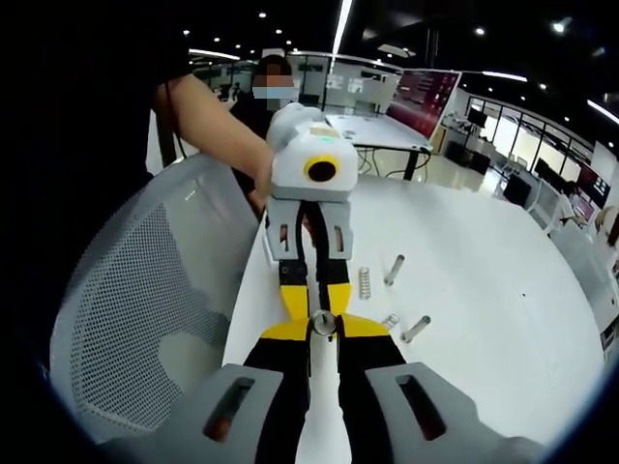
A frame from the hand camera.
[INFO] viewer distance to the point at [457, 355]: 20 centimeters.
[INFO] true distance the point at [236, 225] to the spring at pixel [365, 280]: 23 centimeters.
[INFO] camera-nearest of the point at [317, 319] and the spring at pixel [365, 280]: The point at [317, 319].
